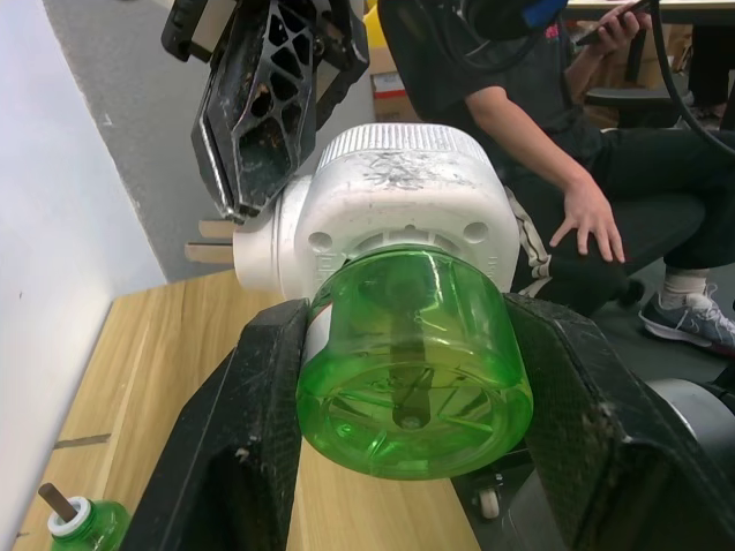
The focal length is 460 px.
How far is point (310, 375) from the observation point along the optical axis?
0.076 m

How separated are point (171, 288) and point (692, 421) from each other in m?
0.522

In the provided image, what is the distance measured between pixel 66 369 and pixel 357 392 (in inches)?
17.34

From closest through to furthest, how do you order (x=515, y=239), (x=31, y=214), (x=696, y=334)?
(x=515, y=239) < (x=31, y=214) < (x=696, y=334)

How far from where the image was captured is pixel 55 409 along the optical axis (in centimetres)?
38.4

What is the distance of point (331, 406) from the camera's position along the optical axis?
76mm

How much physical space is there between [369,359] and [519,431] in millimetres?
30

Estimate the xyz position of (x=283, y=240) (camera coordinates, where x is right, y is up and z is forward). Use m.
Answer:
(-0.019, 0.008, 0.106)

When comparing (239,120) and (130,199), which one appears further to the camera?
(130,199)

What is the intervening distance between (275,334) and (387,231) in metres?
0.034

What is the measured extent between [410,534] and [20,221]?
1.326ft

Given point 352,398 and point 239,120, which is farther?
point 239,120

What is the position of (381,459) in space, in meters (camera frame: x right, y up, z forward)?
(0.003, -0.034, 0.085)

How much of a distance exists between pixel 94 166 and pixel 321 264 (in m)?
0.586

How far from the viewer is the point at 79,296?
1.527 ft

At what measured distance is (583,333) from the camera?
7.3 centimetres

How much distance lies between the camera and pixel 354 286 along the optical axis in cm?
8.3

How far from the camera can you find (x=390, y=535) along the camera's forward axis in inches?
10.94

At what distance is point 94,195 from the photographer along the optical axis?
0.553 meters

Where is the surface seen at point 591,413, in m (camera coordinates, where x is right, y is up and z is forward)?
(0.030, -0.019, 0.062)

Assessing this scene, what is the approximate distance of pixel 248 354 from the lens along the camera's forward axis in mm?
71

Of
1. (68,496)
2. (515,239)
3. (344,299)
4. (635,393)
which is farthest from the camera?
(68,496)

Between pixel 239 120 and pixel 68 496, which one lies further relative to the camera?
pixel 68 496
